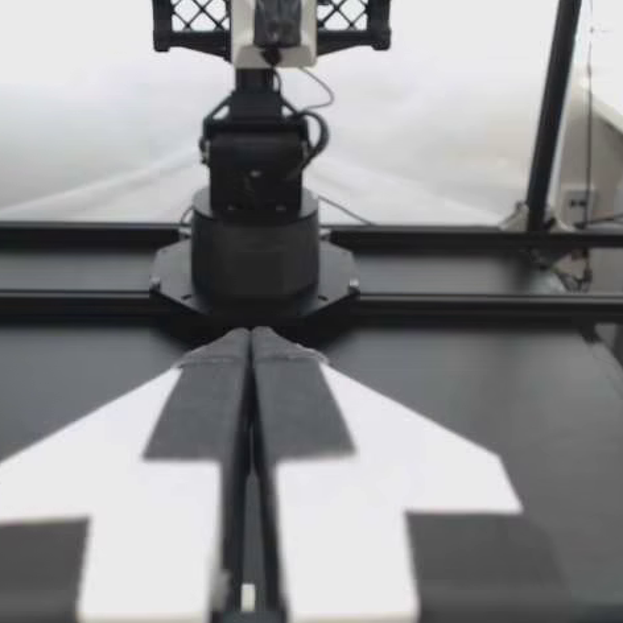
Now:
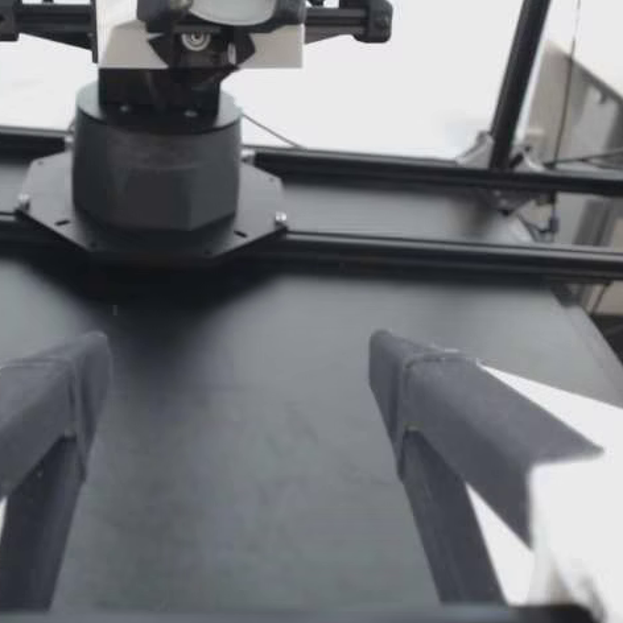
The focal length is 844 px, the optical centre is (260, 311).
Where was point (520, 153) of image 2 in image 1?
[553, 217]
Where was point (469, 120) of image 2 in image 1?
[510, 189]
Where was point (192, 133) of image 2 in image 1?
[281, 224]
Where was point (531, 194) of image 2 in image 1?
[565, 251]
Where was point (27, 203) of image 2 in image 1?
[158, 284]
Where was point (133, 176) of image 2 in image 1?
[239, 258]
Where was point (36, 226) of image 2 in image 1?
[165, 301]
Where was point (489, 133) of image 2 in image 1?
[524, 203]
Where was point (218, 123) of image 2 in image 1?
[301, 214]
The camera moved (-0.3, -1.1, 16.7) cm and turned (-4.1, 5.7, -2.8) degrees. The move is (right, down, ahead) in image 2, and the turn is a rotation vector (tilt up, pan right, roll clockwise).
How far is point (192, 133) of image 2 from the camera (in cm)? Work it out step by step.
Same point in image 1: (281, 224)
Lens distortion: small
Corrected for the turn = (281, 224) rotated by (4.1, -5.7, 2.8) degrees = (202, 161)
Parallax in y = 161 - 133 = 28 px
Pixels from centre = 161 - 311 = -150 px
Depth = (focal length × move down - pixels from centre × move ahead) / parallax = (844 × (-1.1) - (-150) × 16.7) / 28 = (-928.4 - (-2505)) / 28 = 1576.6 / 28 = 56.3 cm
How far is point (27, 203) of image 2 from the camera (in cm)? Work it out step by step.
Same point in image 1: (158, 284)
Lens distortion: small
Corrected for the turn = (158, 284) rotated by (4.1, -5.7, 2.8) degrees = (74, 215)
Parallax in x = 74 - 27 = 47 px
Pixels from centre = 74 - 260 = -186 px
Depth = (focal length × move right - pixels from centre × move ahead) / parallax = (844 × (-0.3) - (-186) × 16.7) / 47 = (-253.2 - (-3106.2)) / 47 = 2853 / 47 = 60.7 cm
